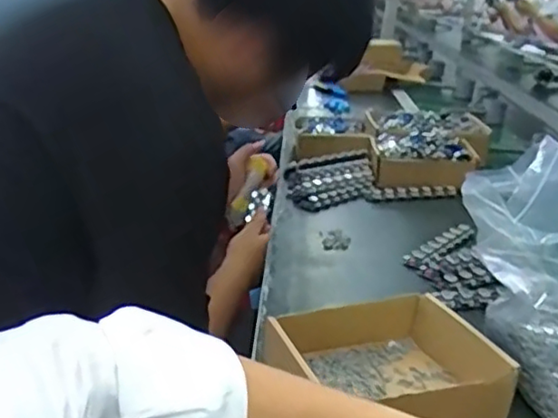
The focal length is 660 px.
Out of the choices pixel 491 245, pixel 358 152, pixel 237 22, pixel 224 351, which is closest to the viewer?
pixel 224 351

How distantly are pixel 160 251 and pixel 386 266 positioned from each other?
1.341 ft

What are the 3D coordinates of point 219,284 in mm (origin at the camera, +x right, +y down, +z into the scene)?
(-86, 108, 939)

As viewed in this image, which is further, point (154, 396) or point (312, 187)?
point (312, 187)

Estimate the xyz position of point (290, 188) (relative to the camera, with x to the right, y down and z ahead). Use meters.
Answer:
(0.019, -0.034, 1.085)

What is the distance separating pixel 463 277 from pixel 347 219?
9.80 inches

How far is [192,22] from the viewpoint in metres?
0.793

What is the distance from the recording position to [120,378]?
32.2 centimetres

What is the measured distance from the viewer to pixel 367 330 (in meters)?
0.640

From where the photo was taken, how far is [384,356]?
0.622 m

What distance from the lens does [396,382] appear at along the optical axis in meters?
0.590

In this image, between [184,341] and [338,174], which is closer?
[184,341]

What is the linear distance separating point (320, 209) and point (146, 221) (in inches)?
10.72

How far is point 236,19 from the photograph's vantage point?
0.814 metres

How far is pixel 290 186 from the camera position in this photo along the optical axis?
3.596 feet

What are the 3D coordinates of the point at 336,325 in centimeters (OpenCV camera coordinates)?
(5.4, 11.1, 62.1)

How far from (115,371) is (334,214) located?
2.349 feet

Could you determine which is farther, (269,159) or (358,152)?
(358,152)

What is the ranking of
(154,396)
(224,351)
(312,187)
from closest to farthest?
(154,396), (224,351), (312,187)

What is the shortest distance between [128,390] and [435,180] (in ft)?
2.840

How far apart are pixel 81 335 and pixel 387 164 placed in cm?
84.4

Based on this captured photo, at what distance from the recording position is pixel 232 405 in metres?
0.332

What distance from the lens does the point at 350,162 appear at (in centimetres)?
117.6
